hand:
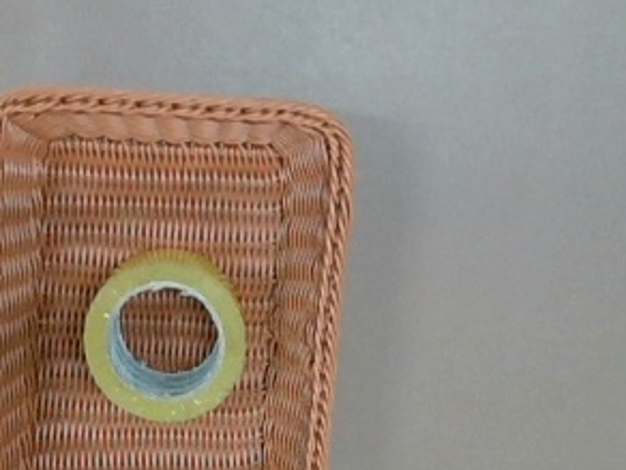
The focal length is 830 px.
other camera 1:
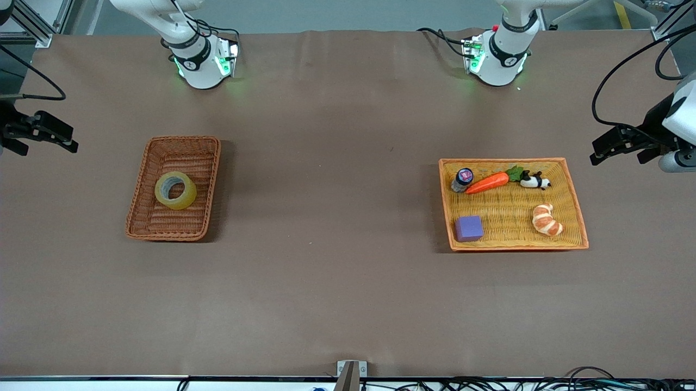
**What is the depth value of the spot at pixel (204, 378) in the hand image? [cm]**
roughly 56 cm

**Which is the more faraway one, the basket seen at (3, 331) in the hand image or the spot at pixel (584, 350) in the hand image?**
the spot at pixel (584, 350) in the hand image

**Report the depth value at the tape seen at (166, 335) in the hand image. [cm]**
roughly 60 cm

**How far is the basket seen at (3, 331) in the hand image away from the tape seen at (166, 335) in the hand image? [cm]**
roughly 12 cm

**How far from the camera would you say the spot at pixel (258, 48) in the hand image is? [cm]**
roughly 58 cm

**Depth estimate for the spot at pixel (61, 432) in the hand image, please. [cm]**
roughly 60 cm

